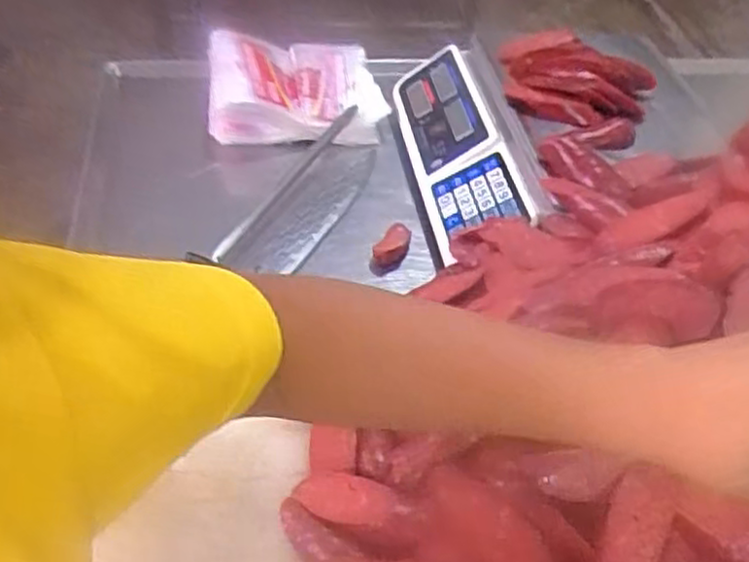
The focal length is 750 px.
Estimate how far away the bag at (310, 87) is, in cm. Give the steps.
Opposite edges: (208, 106), (390, 106)
Actual size ≈ 20.4 cm
Size in the image = 390 - 208 = 182 px
Depth = focal length * actual size / size in the image = 750 * 20.4 / 182 = 84.1 cm
